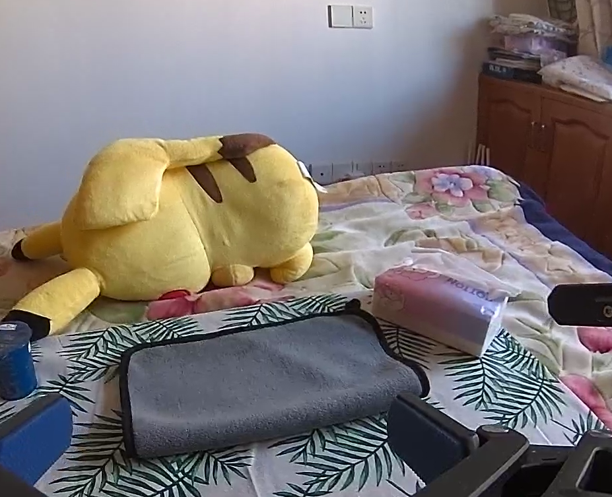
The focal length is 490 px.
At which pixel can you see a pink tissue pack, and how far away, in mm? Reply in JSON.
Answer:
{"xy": [440, 306], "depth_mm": 541}

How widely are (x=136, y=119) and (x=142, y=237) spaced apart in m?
1.049

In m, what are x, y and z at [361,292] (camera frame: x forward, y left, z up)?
(0.649, -0.074, -0.058)

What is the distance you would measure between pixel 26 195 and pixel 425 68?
1521 mm

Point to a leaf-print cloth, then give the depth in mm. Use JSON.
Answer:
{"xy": [163, 481], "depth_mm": 353}

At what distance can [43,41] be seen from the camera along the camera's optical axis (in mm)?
1305

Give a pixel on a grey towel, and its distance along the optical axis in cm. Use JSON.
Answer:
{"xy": [262, 389], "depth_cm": 45.8}

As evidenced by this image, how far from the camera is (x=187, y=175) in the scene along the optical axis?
2.209 feet

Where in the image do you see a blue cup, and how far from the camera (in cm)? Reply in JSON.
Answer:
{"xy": [8, 359], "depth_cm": 40.3}

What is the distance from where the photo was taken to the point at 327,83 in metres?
1.677

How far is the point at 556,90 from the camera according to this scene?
1459 millimetres

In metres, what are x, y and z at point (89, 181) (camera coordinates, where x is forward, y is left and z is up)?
(0.587, 0.276, 0.090)

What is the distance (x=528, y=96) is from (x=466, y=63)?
321mm

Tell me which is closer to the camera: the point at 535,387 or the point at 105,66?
the point at 535,387

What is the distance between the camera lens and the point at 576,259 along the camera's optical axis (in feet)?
2.663

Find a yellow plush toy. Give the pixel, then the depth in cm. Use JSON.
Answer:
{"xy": [189, 230], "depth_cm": 65.5}

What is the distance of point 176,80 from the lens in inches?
59.52

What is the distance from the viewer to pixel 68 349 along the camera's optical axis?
515 mm

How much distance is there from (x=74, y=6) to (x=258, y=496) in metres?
1.516

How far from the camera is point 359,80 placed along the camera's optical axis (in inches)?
67.16

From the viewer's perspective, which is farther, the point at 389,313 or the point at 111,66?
the point at 111,66

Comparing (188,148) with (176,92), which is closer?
(188,148)
